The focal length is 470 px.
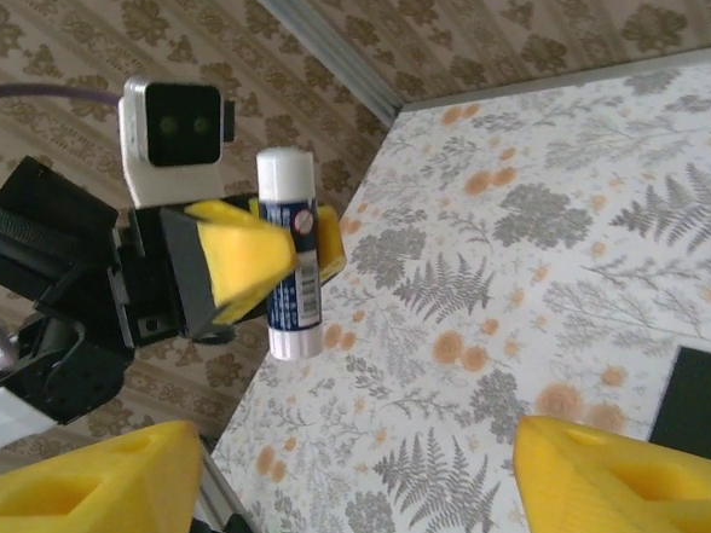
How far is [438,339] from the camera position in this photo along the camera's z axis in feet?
1.862

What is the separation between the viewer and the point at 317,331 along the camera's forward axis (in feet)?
0.686

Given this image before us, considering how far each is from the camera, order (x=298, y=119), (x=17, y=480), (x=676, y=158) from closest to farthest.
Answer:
(x=17, y=480)
(x=676, y=158)
(x=298, y=119)

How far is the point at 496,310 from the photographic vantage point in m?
0.530

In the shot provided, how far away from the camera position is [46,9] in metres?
0.631

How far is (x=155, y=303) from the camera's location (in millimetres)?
230

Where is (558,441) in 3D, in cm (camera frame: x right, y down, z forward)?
(3.3, 2.9, 7.8)

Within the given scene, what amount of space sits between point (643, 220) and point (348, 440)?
41.2 cm

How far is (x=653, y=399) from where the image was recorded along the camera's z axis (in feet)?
1.247

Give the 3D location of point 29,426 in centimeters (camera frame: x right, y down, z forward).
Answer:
(-21.8, 10.7, 31.2)

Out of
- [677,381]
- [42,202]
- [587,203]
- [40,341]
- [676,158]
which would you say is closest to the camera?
[42,202]

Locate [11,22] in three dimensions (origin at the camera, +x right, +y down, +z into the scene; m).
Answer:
(-0.457, -0.324, 0.612)

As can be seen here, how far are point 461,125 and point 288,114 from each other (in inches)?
12.38

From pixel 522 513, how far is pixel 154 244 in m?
0.377

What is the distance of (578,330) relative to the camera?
17.79 inches

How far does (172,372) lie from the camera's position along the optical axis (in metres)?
0.807

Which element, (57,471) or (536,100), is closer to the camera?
(57,471)

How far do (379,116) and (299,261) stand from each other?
32.40 inches

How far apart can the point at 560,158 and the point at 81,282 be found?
52.3 centimetres

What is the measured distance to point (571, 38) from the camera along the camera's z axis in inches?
23.74

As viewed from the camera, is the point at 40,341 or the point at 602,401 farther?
the point at 602,401

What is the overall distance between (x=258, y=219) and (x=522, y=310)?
1.253 ft

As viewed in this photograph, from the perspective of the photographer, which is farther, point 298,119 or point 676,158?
point 298,119
